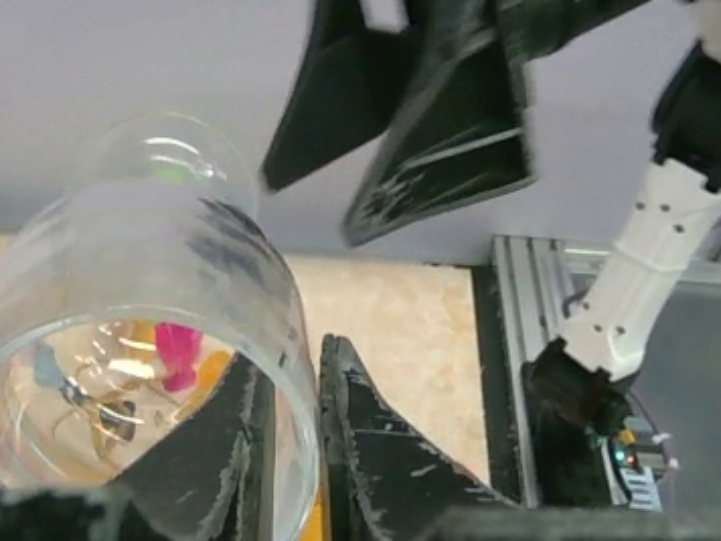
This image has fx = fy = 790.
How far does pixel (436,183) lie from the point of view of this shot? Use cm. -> 31.9 cm
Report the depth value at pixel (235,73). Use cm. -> 90.8 cm
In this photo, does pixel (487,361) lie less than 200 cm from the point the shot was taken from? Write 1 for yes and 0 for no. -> 1
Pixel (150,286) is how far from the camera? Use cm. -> 12.5 cm
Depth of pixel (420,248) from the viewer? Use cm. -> 107.1 cm
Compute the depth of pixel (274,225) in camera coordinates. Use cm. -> 105.8 cm
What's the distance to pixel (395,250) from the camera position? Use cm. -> 106.7 cm
